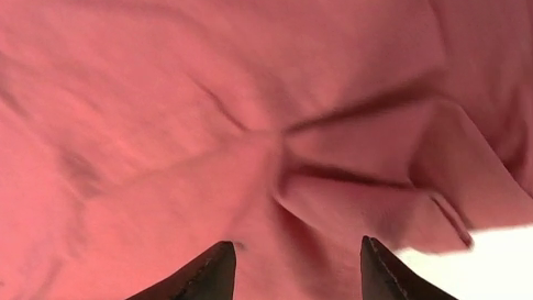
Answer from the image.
1. Give the distance from the end effector fingertips to the cloth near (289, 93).
The gap from the gripper tips to the cloth is around 59 millimeters.
